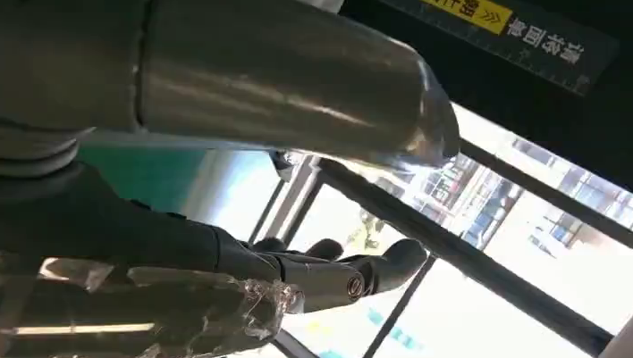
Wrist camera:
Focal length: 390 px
If I'm looking through this camera, how far away is the surface at (385, 8)? Report lengths in metres. Return JSON.

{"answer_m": 0.365}

Need depth of the surface at (550, 12) from the camera. Report lengths in metres. Return JSON.

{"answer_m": 0.307}

From the camera, how far is the surface at (581, 109)? Report lengths in metres. Return JSON.

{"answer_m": 0.304}

Find the distance between the surface at (603, 170) and the camera. Report lengths in metres. Return JSON.

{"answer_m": 0.301}

Between the surface at (565, 44) and the surface at (385, 8), what's the distance? Report lengths in metres. Return JSON.

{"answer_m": 0.158}

Please verify whether the lens is less than 0.4 meters from the surface at (631, 91). Return JSON.

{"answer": true}

Compute the depth of the surface at (528, 133) in camera coordinates. Report lengths in metres. Return JSON.

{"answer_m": 0.323}

What distance separates the surface at (565, 44) from the camera? Report lengths in metres. Return JSON.

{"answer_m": 0.305}

